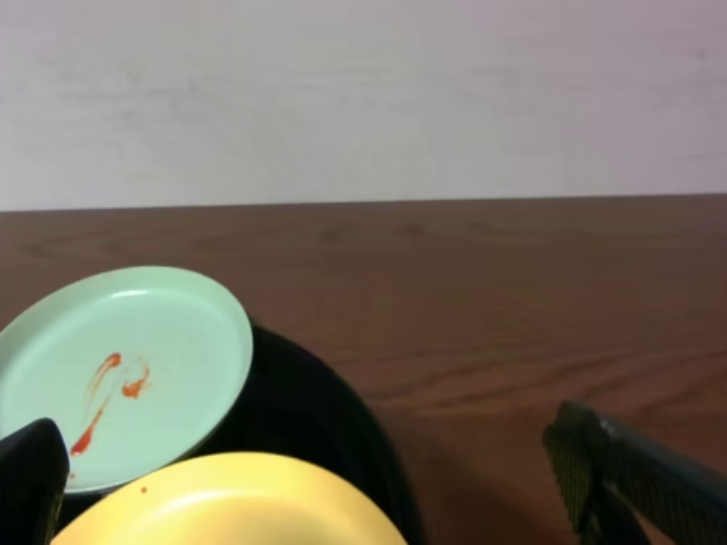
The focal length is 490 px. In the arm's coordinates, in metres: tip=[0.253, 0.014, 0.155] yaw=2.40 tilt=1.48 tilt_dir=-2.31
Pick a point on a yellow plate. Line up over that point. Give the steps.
Yellow plate: at (243, 498)
Going straight down, the gripper lands: below the picture
Error right in the picture ≈ -0.034 m
Error up in the picture ≈ 0.098 m
Picture right, in the arm's axes = (cos(yaw), sin(yaw)) = (cos(2.40), sin(2.40)) = (-0.737, 0.675)
Picture up, in the arm's axes = (-sin(yaw), cos(yaw)) = (-0.675, -0.737)
Move = error right · picture right + error up · picture up = -0.034 · (-0.737, 0.675) + 0.098 · (-0.675, -0.737) = (-0.041, -0.095) m
Target = tip + move = (0.253, 0.014) + (-0.041, -0.095) = (0.212, -0.081) m
Length of the move = √((-0.041)² + (-0.095)²) = 0.103 m
Already lined up (within 0.02 m)? 0.103 ≥ 0.02, so no
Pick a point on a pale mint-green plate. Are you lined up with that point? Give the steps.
Pale mint-green plate: at (155, 315)
Going straight down, the gripper lands: below the picture
Error right in the picture ≈ -0.113 m
Error up in the picture ≈ 0.240 m
Picture right, in the arm's axes = (cos(yaw), sin(yaw)) = (cos(2.40), sin(2.40)) = (-0.737, 0.675)
Picture up, in the arm's axes = (-sin(yaw), cos(yaw)) = (-0.675, -0.737)
Move = error right · picture right + error up · picture up = -0.113 · (-0.737, 0.675) + 0.240 · (-0.675, -0.737) = (-0.079, -0.253) m
Target = tip + move = (0.253, 0.014) + (-0.079, -0.253) = (0.174, -0.239) m
Length of the move = √((-0.079)² + (-0.253)²) = 0.265 m
Lined up (within 0.02 m)? 0.265 ≥ 0.02, so no
